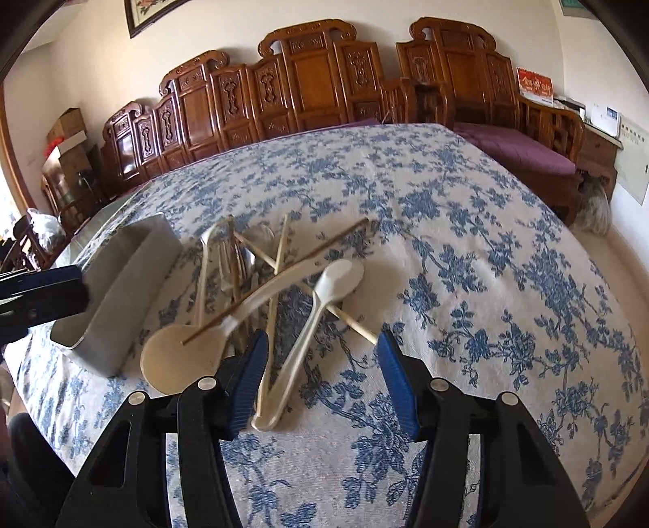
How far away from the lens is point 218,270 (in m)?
0.244

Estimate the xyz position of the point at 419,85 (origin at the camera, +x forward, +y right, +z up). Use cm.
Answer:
(62.5, 32.7, 64.3)

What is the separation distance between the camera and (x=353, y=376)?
0.471 feet

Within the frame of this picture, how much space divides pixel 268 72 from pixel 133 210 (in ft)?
3.376

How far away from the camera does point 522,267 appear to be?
17.2cm

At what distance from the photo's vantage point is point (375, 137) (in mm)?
492

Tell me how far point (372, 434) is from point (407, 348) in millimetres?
60

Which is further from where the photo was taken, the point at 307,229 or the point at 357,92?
the point at 357,92

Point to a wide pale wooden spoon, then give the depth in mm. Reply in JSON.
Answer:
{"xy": [183, 358], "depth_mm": 147}

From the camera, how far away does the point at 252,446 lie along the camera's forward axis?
119mm

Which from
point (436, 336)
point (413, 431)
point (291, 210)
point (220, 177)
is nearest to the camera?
point (413, 431)

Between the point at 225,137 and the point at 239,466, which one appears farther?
the point at 225,137

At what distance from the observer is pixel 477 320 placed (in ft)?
0.495

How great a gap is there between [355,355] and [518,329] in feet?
0.401

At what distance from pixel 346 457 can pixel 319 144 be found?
0.557 meters

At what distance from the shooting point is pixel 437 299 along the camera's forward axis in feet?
0.560

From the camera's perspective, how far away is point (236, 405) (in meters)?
0.072

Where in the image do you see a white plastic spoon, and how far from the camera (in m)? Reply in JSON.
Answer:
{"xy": [325, 292], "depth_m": 0.176}

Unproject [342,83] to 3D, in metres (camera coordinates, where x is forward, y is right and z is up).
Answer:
(0.979, 0.094, 0.953)
